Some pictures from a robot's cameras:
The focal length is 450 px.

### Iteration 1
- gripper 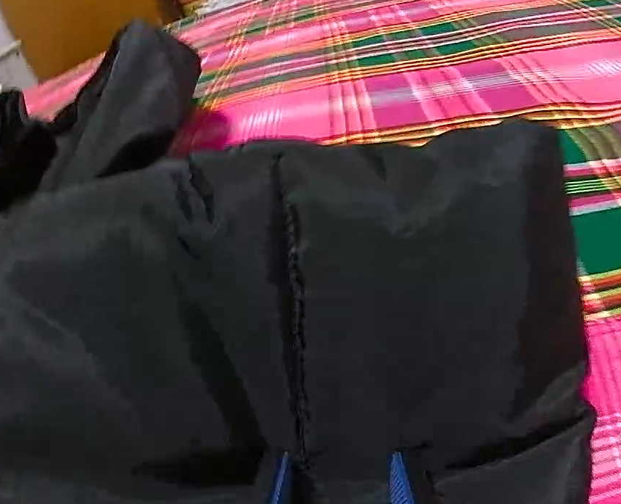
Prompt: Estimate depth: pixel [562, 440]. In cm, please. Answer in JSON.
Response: {"answer_cm": 10.5}

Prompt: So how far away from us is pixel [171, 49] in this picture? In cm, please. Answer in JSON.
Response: {"answer_cm": 28.3}

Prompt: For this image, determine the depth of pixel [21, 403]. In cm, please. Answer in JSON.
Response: {"answer_cm": 12.7}


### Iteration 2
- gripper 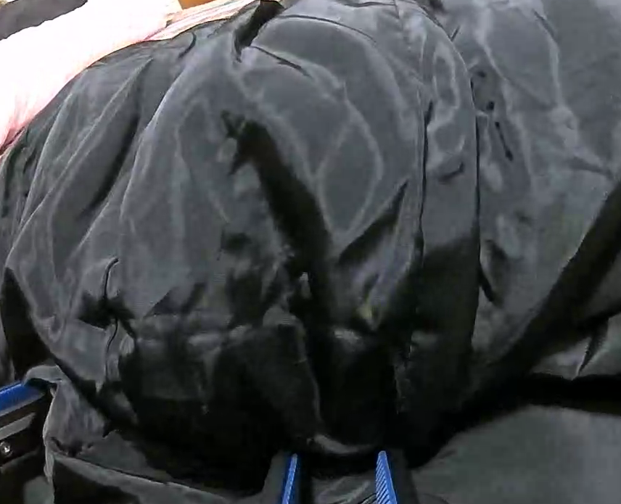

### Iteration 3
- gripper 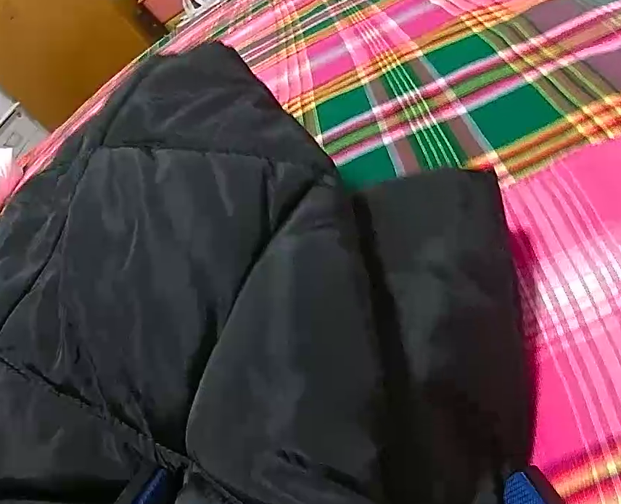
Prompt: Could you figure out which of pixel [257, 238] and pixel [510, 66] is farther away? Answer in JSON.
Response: {"answer": "pixel [510, 66]"}

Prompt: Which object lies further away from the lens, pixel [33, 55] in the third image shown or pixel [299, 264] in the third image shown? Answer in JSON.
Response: {"answer": "pixel [33, 55] in the third image shown"}

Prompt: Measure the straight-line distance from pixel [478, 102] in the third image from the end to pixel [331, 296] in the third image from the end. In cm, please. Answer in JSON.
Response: {"answer_cm": 22.1}

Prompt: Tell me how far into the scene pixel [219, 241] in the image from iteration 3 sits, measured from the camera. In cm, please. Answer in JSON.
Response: {"answer_cm": 12.1}

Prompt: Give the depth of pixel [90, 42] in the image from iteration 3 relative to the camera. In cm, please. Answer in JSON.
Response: {"answer_cm": 191.4}

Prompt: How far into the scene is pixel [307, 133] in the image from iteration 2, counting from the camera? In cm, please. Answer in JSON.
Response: {"answer_cm": 10.8}

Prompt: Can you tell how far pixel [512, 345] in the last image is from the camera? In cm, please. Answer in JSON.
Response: {"answer_cm": 10.8}

